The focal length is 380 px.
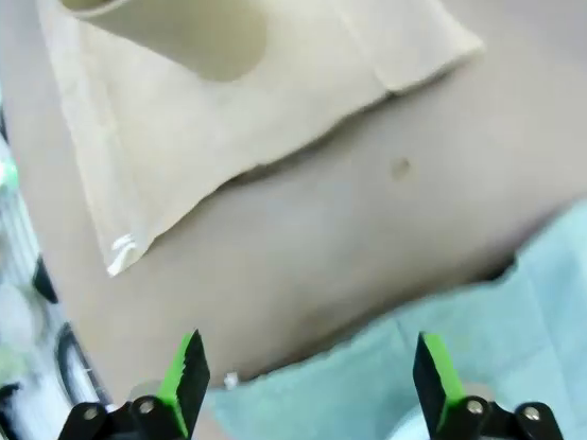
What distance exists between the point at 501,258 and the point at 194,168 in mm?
249

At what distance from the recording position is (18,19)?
0.38 m

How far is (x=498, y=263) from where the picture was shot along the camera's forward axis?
258mm

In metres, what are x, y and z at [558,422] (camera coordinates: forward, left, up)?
(0.235, -0.224, -0.167)

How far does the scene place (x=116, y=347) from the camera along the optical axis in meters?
0.33

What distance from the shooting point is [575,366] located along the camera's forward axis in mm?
224

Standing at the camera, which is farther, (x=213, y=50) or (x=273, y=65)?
(x=273, y=65)

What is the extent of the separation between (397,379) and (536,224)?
16.0 cm

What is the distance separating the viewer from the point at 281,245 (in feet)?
0.97

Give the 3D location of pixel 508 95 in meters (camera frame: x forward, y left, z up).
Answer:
(0.254, -0.165, 0.099)

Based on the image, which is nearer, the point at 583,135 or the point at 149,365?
the point at 583,135

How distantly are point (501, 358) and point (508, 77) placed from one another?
218mm

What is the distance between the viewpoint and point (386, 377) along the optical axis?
268 millimetres

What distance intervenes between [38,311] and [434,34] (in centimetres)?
64.3

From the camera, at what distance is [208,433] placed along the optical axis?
1.024 feet

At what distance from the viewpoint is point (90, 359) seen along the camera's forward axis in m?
0.34

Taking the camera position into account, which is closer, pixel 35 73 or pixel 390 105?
pixel 390 105

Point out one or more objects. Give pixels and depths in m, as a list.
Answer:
- brown tumbler (173,16): 0.171 m
